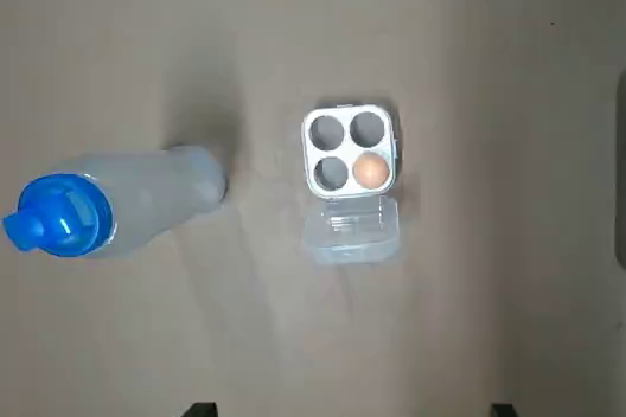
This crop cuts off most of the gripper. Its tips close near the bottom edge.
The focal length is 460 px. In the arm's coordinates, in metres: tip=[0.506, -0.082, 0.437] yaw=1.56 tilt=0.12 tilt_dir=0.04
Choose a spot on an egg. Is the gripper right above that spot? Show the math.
Egg: at (370, 168)
Where the gripper would land: (377, 229)
Offset right in the picture ≈ -0.008 m
Offset up in the picture ≈ 0.061 m
Picture right, in the arm's axes = (cos(yaw), sin(yaw)) = (cos(1.56), sin(1.56)) = (0.011, 1.000)
Picture up, in the arm's axes = (-sin(yaw), cos(yaw)) = (-1.000, 0.011)
Move = offset right × picture right + offset up × picture up = -0.008 × (0.011, 1.000) + 0.061 × (-1.000, 0.011) = (-0.061, -0.007) m
Goal = tip + move = (0.506, -0.082) + (-0.061, -0.007) = (0.445, -0.089) m
Length of the move = √((-0.061)² + (-0.007)²) = 0.061 m
Lined up (within 0.02 m)? 0.061 ≥ 0.02, so no
